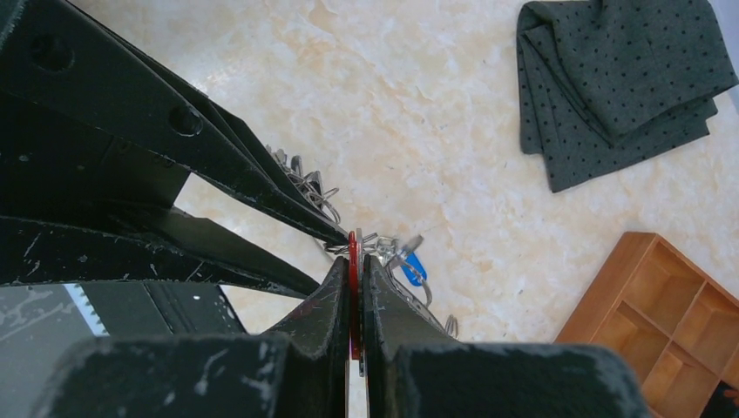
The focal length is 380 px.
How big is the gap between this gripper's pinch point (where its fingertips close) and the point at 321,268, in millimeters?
285

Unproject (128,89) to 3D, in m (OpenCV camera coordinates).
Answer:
(-0.060, -0.030, 0.093)

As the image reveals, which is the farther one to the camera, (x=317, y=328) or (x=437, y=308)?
(x=437, y=308)

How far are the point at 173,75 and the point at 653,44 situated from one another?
1.705 ft

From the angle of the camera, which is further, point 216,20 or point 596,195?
point 596,195

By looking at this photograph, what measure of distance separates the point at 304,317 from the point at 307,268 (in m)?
0.346

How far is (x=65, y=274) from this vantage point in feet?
0.338

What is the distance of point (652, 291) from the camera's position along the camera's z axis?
0.485 m

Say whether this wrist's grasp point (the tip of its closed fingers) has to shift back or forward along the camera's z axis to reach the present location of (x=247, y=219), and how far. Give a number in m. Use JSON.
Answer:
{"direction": "forward", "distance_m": 0.266}

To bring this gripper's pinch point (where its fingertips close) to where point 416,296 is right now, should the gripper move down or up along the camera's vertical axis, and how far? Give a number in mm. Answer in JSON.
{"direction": "down", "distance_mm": 79}

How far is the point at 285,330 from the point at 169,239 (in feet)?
0.217

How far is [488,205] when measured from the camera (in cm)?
45.7

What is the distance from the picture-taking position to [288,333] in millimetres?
74

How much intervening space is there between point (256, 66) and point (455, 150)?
24.7 centimetres

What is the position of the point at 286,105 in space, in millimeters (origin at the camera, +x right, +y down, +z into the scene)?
(-94, -119, 422)

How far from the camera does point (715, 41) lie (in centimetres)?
43.2

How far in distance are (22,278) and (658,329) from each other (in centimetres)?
56.4

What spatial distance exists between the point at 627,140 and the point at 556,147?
0.342 feet

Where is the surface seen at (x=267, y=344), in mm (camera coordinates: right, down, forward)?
(-9, 12, 33)

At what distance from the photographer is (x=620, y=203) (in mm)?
485

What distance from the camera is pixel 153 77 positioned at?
0.315 feet

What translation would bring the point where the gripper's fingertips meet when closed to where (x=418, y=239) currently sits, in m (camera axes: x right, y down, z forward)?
(0.061, 0.012, 0.294)

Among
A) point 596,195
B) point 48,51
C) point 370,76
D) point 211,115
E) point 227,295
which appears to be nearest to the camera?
point 48,51

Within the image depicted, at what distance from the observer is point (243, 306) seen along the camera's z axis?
413 millimetres

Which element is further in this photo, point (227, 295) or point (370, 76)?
point (370, 76)

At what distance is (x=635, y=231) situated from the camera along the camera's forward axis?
48.8 cm

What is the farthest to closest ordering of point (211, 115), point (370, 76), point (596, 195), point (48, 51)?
point (596, 195), point (370, 76), point (211, 115), point (48, 51)
